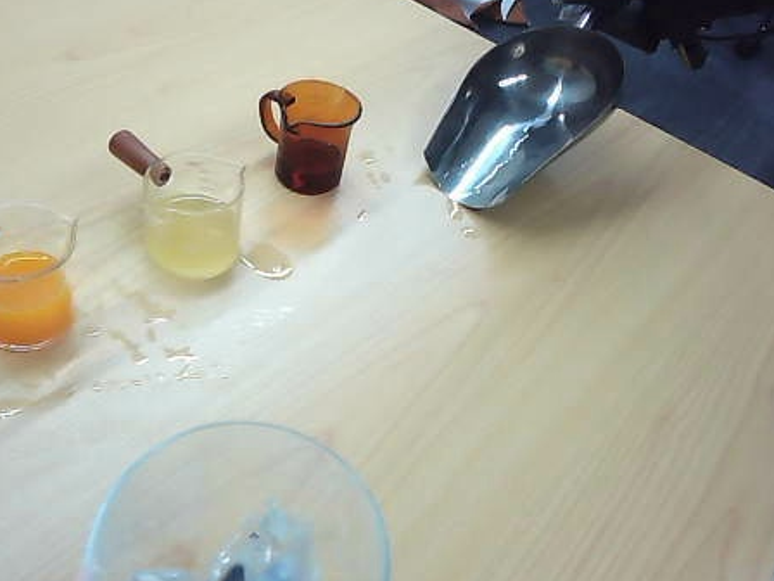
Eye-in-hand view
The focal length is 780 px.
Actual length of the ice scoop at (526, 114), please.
0.172 m or so.
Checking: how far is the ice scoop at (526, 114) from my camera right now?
Around 0.602 m.
